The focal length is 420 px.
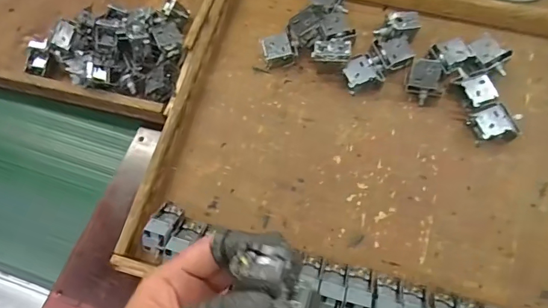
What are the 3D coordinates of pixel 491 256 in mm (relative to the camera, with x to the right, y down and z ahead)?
(217, 102, 419)

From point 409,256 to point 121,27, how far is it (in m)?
0.42

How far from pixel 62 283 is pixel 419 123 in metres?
0.42

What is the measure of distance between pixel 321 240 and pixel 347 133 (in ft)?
0.40

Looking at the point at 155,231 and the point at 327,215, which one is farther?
the point at 327,215

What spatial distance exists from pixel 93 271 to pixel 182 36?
0.967ft

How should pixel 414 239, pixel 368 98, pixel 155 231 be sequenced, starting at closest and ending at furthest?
pixel 155 231 → pixel 414 239 → pixel 368 98

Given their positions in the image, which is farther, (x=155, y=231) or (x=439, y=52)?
(x=439, y=52)

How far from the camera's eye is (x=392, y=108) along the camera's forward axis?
477mm

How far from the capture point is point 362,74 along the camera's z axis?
0.47 meters

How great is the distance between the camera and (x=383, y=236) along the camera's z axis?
1.426 feet

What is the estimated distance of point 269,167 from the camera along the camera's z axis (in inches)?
18.17

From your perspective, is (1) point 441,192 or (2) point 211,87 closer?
(1) point 441,192

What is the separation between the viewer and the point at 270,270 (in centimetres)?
24.2

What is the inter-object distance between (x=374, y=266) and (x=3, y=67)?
52.9cm

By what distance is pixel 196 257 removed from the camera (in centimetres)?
26.8

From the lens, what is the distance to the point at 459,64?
46.1cm

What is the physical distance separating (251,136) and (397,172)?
16.5 cm

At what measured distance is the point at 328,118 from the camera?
47.7 centimetres

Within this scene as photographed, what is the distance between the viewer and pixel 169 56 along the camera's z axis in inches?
20.60

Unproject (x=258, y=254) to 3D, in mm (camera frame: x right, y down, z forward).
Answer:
(-10, 60, 252)

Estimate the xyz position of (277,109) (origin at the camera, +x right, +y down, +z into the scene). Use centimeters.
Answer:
(0.4, -5.2, 48.5)

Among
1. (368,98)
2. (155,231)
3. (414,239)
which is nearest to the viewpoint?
(155,231)
